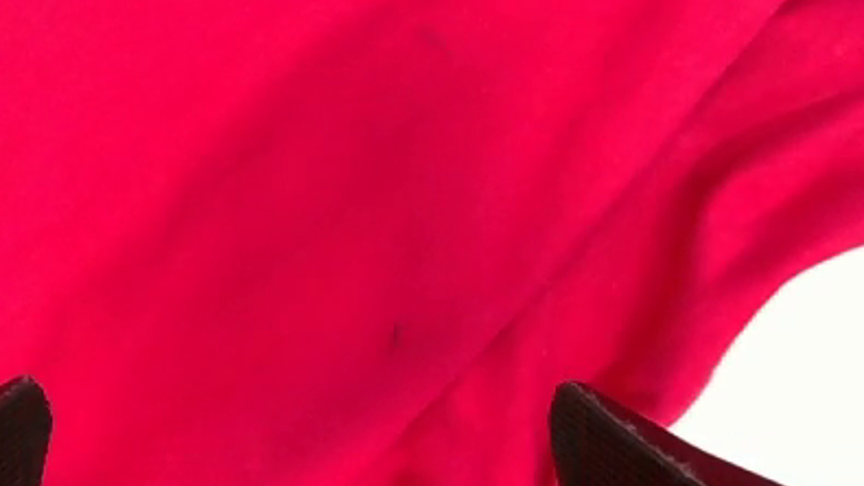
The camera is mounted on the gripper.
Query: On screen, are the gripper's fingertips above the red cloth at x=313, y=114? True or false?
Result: False.
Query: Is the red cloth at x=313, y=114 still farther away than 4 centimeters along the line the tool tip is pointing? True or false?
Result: True.
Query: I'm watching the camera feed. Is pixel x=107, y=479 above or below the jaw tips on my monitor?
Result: Below.
